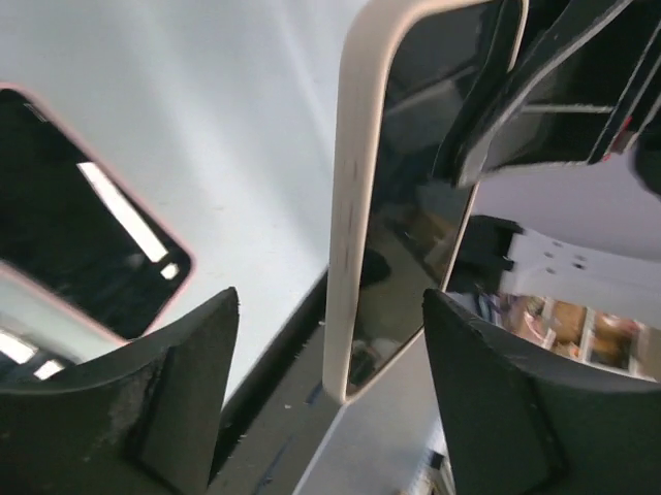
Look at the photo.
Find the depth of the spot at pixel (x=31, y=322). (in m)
Approx. 0.215 m
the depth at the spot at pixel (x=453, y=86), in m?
Approx. 0.112 m
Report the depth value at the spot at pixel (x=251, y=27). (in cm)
Approx. 31.2 cm
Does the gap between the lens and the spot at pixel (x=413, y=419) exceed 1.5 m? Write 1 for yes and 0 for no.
0
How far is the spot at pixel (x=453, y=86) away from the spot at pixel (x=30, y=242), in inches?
Approx. 8.4 in
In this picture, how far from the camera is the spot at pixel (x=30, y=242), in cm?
Approx. 20.3 cm
